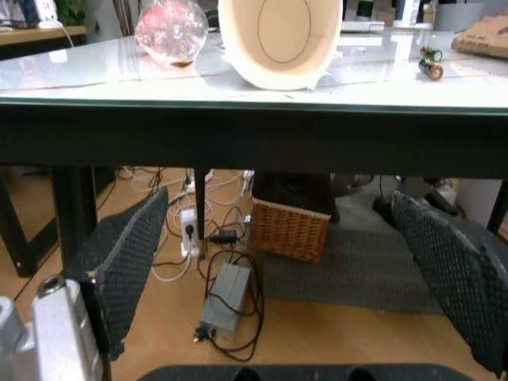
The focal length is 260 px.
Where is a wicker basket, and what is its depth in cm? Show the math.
Pixel: (286, 230)
Endpoints: (252, 223), (324, 239)
Span in the image = sqrt((324 - 252)**2 + (239 - 223)**2) = 74 px
Real span ~ 28.8 cm
Distance = focal length * real span / span in the image = 260 * 28.8 / 74 = 101.2 cm
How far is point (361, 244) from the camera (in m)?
1.160
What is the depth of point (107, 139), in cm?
20.8
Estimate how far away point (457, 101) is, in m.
0.185
